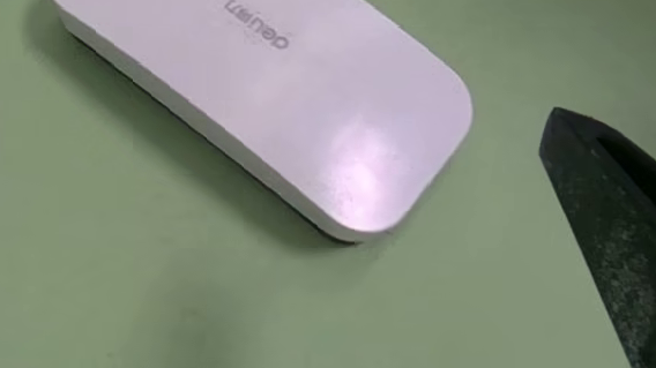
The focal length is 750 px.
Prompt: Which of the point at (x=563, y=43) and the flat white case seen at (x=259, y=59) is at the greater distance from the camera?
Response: The point at (x=563, y=43) is farther.

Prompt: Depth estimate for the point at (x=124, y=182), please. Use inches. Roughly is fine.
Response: Approximately 9 in.

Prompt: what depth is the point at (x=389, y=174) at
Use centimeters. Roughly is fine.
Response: Around 21 cm.

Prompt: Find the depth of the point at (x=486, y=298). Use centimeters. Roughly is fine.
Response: 23 cm, roughly.

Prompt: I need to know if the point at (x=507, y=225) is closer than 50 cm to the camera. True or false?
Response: True.

